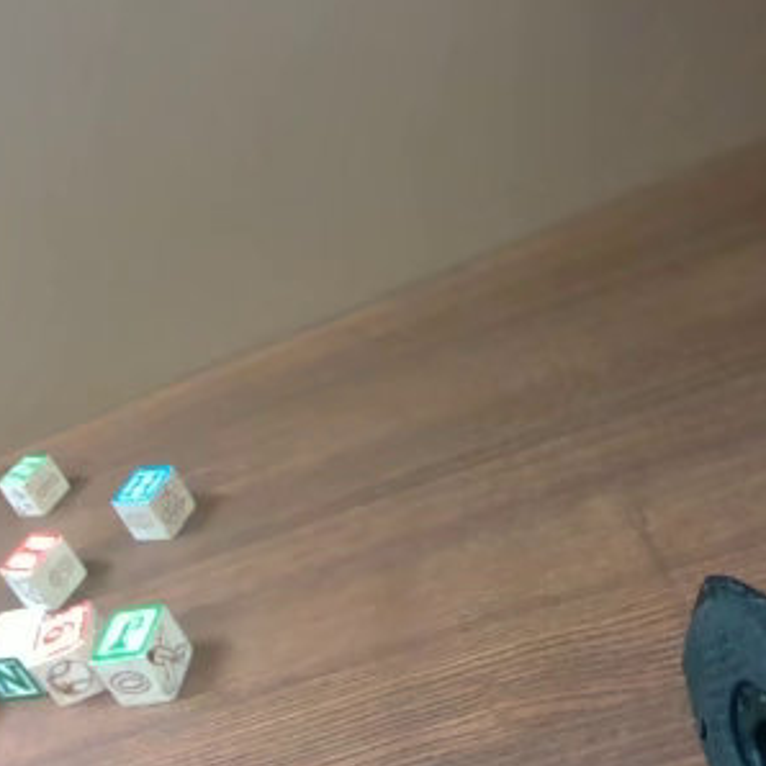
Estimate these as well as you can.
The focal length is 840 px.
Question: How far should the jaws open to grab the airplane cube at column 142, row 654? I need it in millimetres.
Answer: around 42 mm

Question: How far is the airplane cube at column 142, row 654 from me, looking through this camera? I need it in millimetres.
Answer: around 353 mm

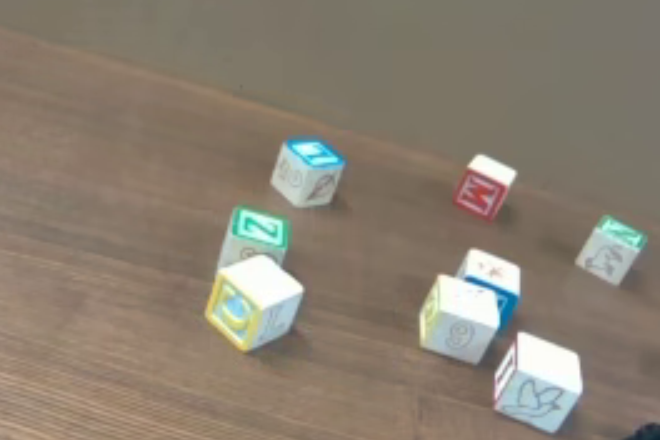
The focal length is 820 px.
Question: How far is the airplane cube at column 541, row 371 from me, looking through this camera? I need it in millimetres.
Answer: around 374 mm

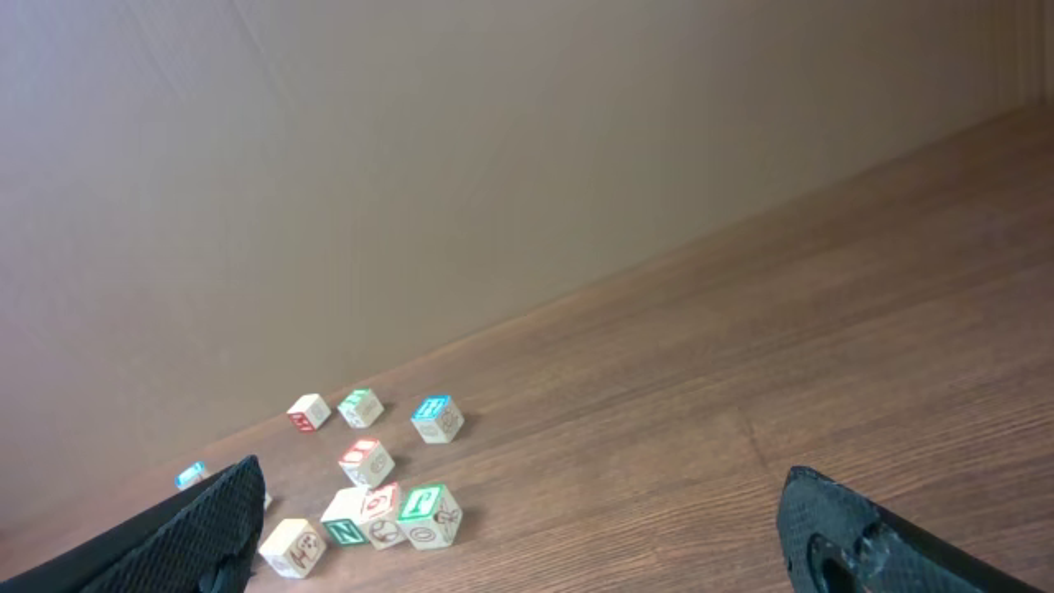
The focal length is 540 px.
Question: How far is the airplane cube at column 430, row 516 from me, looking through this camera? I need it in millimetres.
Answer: around 354 mm

